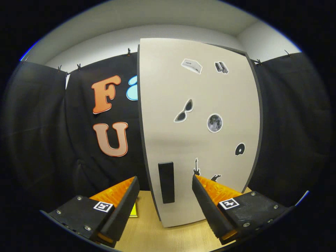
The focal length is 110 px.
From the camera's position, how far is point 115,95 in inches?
27.99

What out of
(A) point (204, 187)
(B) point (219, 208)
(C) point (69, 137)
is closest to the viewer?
(B) point (219, 208)

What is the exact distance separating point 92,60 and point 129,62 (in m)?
0.502

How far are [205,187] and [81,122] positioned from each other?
944mm

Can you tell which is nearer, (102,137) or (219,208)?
(219,208)

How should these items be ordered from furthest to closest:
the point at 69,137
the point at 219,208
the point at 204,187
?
the point at 69,137 → the point at 204,187 → the point at 219,208

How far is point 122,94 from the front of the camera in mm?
712

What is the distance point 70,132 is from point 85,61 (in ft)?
2.724

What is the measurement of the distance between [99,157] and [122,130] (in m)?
0.327

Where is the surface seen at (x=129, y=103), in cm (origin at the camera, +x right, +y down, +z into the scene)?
(-25.1, -17.0, 71.5)

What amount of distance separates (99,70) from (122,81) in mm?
284

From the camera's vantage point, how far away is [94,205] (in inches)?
2.20

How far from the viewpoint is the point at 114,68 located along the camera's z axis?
0.702 m

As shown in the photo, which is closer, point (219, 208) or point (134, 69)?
point (219, 208)

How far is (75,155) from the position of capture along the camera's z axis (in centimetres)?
70.2

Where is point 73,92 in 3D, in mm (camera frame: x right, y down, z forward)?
(-812, -345, 696)

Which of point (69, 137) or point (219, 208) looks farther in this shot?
point (69, 137)

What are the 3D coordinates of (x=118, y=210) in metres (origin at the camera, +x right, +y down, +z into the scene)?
(-0.042, 0.081, 0.064)

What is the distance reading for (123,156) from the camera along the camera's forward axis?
74.0 centimetres

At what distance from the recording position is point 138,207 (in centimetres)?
58.2

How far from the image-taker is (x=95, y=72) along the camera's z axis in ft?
2.300

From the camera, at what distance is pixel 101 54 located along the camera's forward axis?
0.761 meters

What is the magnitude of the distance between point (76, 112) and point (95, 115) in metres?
0.221
